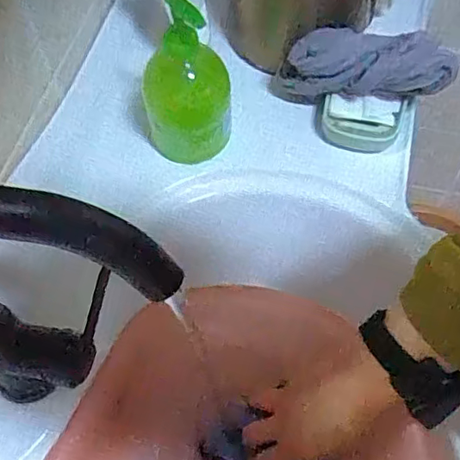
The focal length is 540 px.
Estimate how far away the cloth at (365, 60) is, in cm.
54.6
